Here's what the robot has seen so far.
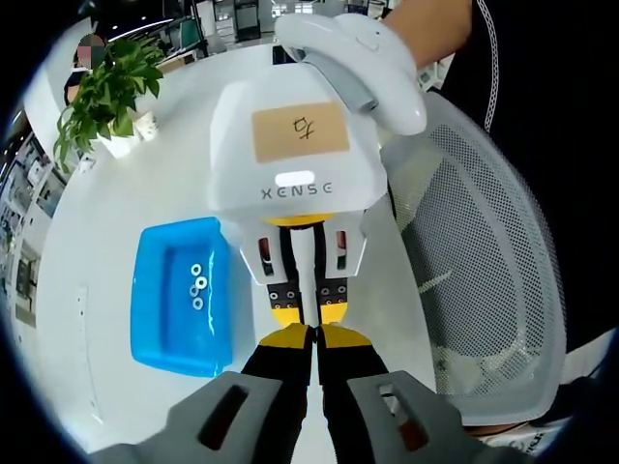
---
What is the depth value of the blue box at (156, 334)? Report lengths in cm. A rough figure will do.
18

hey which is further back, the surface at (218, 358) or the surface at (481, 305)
surface at (481, 305)

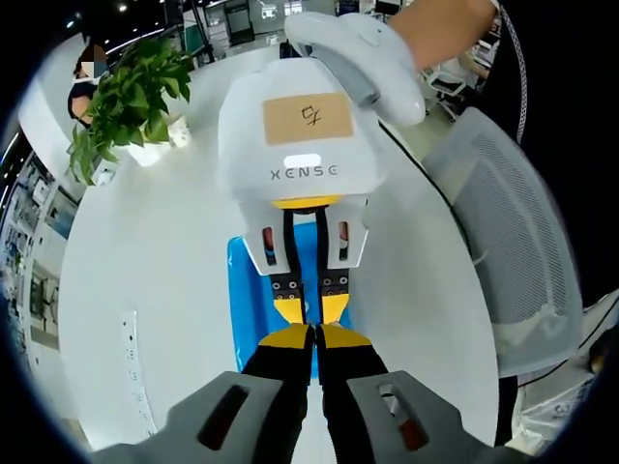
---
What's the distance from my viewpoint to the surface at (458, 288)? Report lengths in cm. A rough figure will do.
24

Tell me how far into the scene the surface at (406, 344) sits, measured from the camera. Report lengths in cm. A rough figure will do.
21

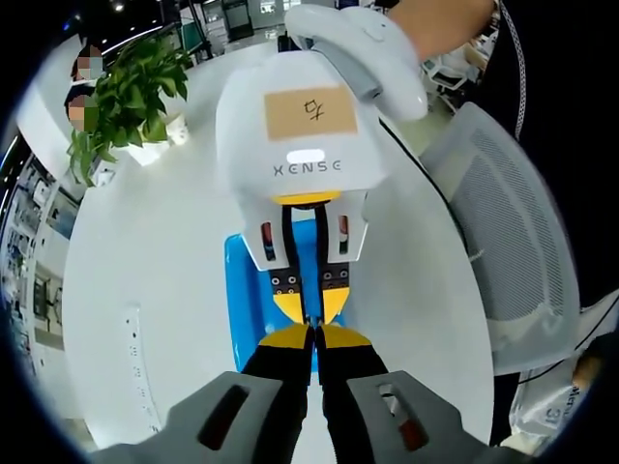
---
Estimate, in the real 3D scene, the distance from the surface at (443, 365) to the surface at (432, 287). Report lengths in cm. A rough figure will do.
12

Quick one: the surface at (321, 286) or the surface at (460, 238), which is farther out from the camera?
surface at (460, 238)

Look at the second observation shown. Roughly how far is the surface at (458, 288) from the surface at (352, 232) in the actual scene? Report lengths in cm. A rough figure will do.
23

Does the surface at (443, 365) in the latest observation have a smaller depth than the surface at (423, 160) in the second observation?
Yes

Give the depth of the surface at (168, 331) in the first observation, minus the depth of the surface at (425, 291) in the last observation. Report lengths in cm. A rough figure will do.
-6

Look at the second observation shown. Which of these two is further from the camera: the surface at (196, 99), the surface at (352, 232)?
surface at (196, 99)

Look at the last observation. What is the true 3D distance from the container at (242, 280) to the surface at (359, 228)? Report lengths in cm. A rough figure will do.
18

